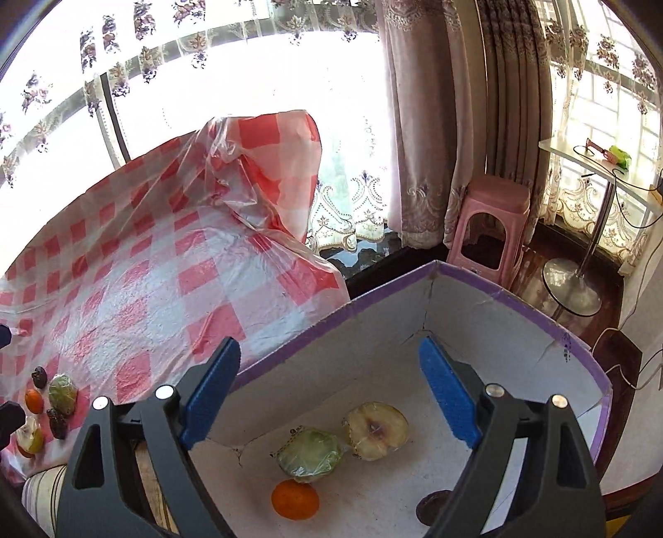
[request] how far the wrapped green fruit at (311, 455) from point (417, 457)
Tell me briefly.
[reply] As the crow flies, the wrapped green fruit at (311, 455) to point (417, 457) is 10.9 cm.
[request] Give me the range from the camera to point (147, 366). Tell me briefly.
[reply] In this image, the depth of point (147, 366) is roughly 20.0 cm.
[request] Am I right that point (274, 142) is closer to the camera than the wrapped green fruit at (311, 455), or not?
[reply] No
